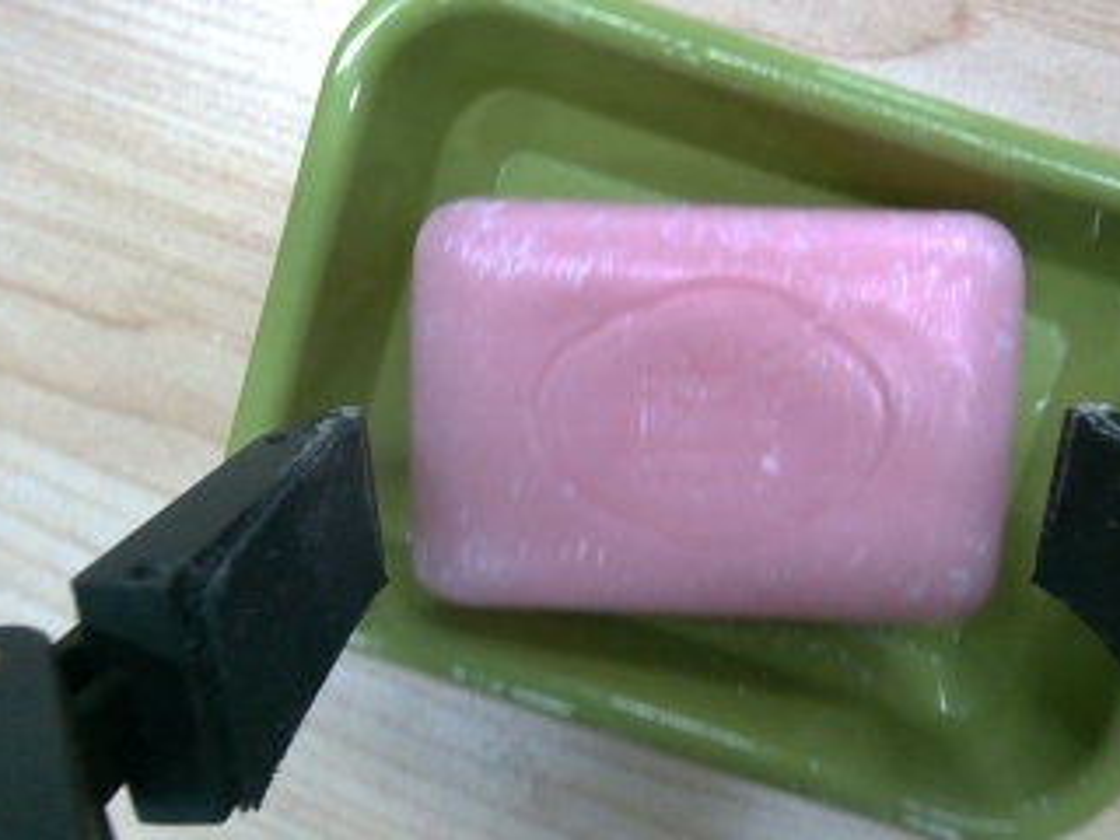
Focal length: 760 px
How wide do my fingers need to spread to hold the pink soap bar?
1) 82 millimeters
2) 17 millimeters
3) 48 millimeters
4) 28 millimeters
3)
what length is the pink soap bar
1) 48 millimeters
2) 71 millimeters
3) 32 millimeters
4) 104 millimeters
2)
